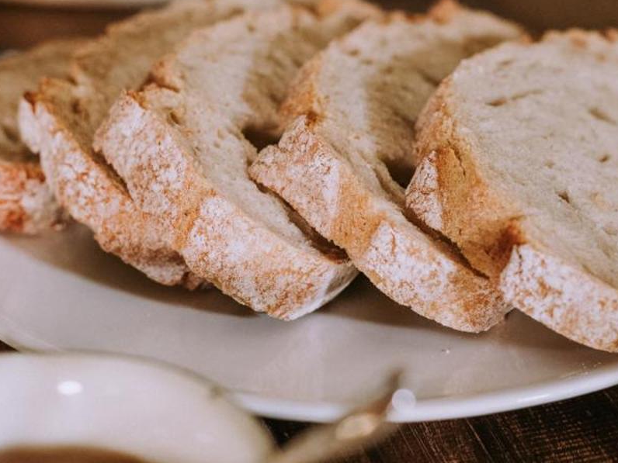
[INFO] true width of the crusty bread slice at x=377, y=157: 8 cm
